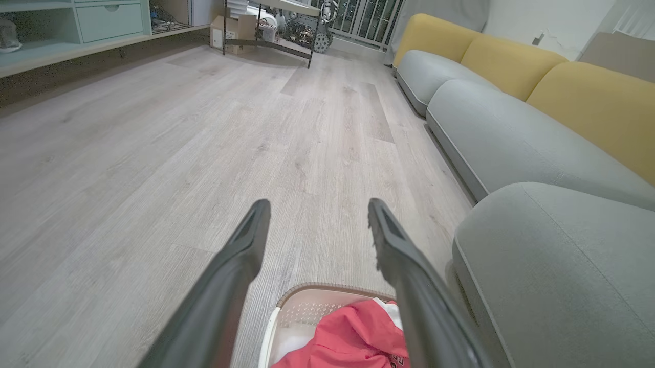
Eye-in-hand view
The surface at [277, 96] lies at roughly 153.6 centimetres from the camera.
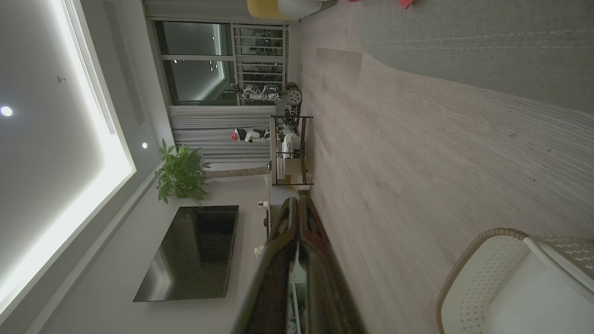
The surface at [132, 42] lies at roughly 342.2 centimetres from the camera.
